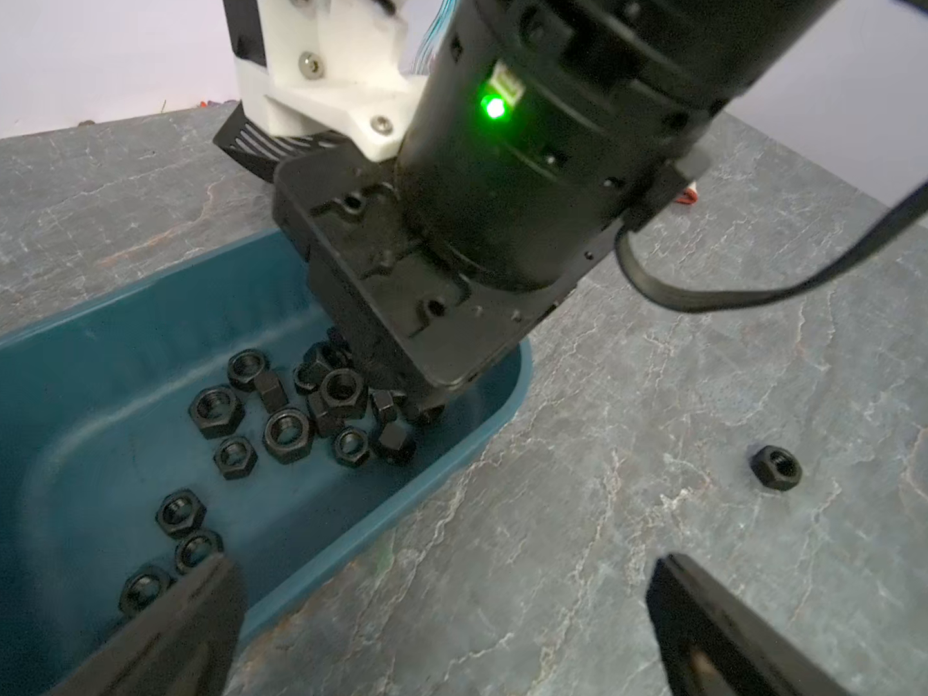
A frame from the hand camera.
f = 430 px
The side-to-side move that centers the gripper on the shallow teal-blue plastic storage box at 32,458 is 0.200 m to the left.
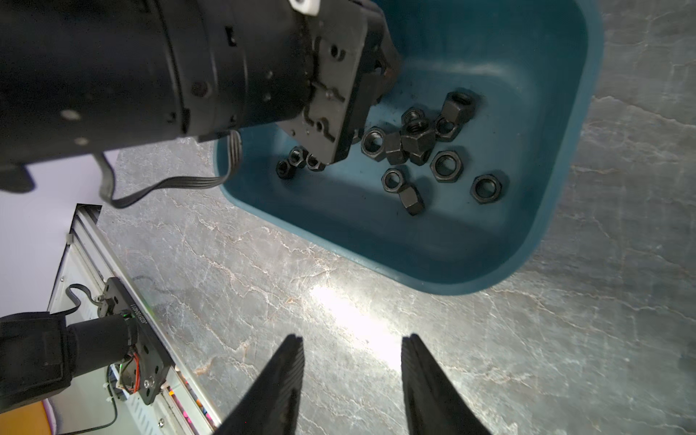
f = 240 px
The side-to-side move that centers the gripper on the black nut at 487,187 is 0.096 m to the right.
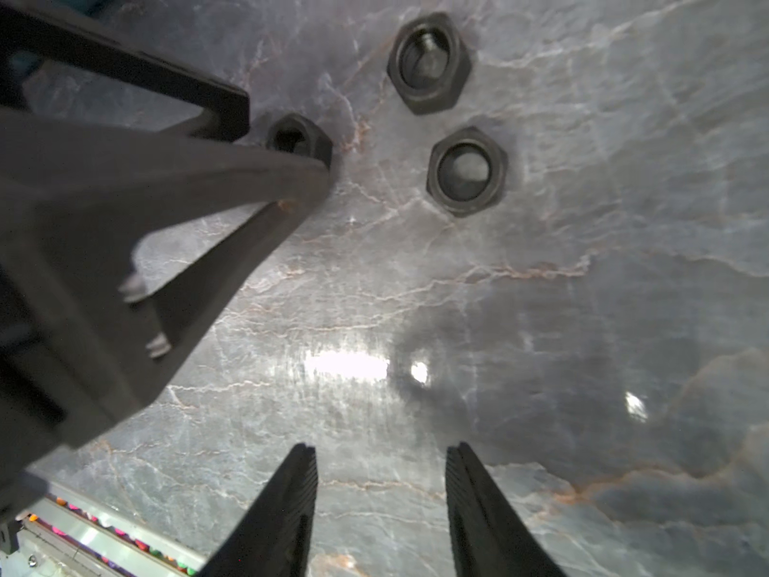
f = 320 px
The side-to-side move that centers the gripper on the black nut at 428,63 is 0.014 m to the right.
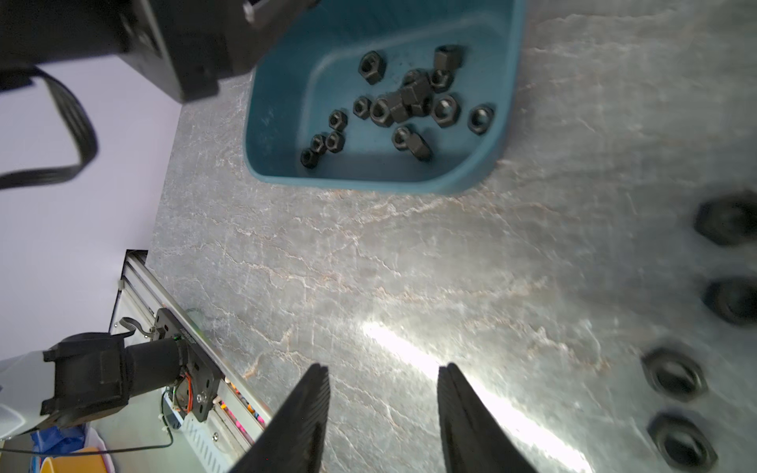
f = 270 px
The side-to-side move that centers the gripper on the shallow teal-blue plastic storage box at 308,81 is 0.080 m to the left.
